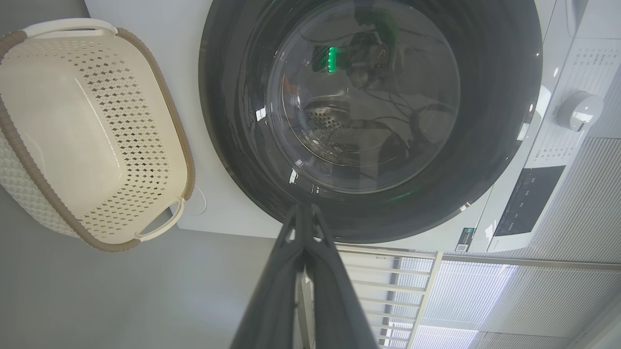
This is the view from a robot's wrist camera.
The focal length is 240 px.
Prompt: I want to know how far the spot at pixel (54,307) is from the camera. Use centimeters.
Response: In camera coordinates, the spot at pixel (54,307) has a depth of 34.1 centimeters.

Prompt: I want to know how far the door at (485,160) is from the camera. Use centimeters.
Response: In camera coordinates, the door at (485,160) has a depth of 32.3 centimeters.

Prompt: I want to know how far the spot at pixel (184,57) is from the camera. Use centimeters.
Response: In camera coordinates, the spot at pixel (184,57) has a depth of 34.6 centimeters.

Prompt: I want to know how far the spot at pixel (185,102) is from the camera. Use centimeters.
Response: In camera coordinates, the spot at pixel (185,102) has a depth of 38.2 centimeters.

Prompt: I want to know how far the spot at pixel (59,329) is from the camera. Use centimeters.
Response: In camera coordinates, the spot at pixel (59,329) has a depth of 34.5 centimeters.

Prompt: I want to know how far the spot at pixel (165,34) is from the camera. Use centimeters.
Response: In camera coordinates, the spot at pixel (165,34) has a depth of 33.0 centimeters.

